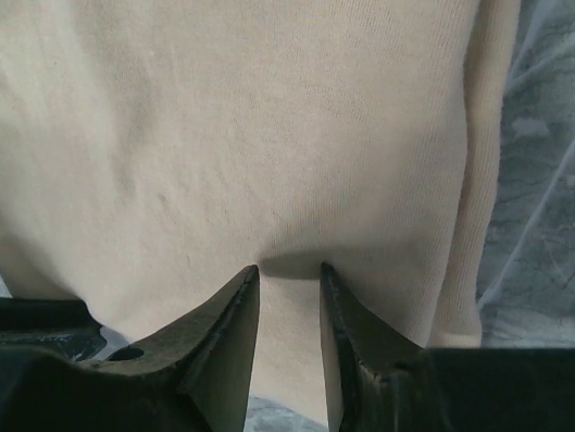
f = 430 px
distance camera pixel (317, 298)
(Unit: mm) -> Approximately 151 mm.
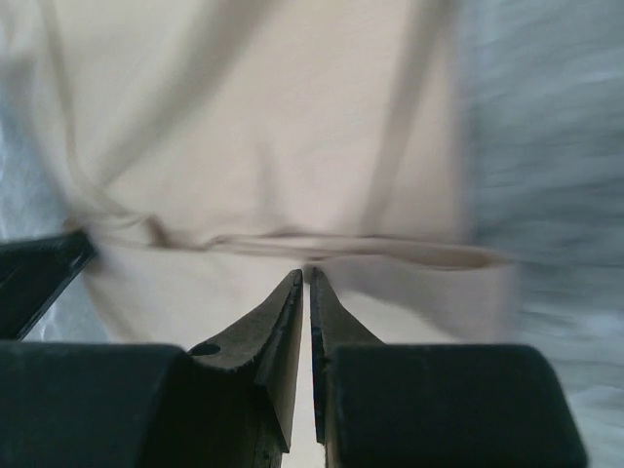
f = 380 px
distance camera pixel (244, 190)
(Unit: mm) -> Approximately 159 mm.
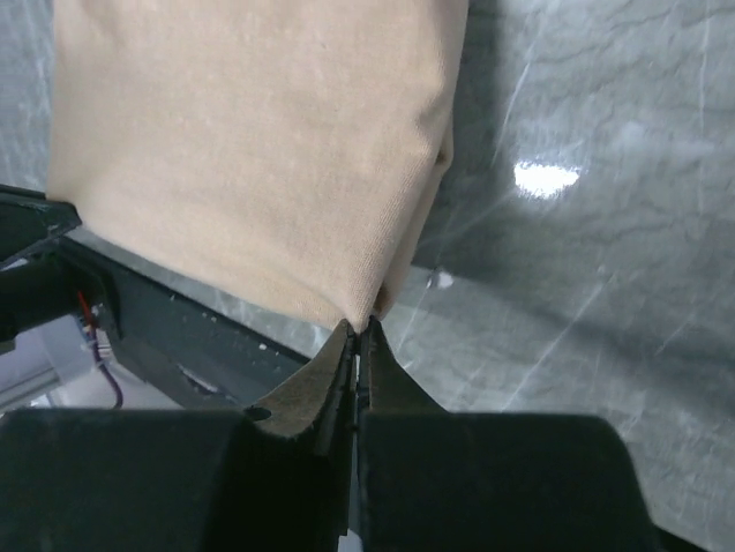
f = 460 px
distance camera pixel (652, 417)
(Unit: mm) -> Approximately 143 mm.
